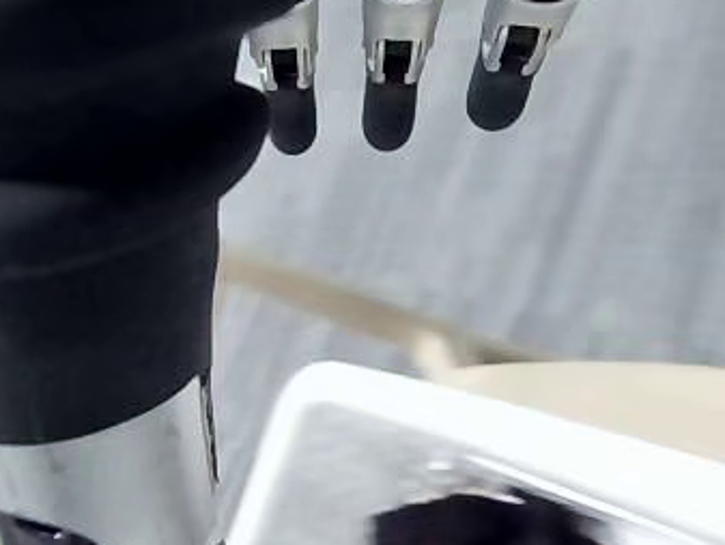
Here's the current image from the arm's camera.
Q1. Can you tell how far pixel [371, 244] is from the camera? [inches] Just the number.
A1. 41.9

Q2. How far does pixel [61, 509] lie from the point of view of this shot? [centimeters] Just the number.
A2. 6.4

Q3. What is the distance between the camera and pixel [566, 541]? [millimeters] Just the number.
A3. 268

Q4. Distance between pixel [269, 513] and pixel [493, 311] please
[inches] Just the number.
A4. 26.0

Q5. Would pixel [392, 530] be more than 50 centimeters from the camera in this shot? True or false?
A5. False

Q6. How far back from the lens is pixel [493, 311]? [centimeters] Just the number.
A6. 90.5

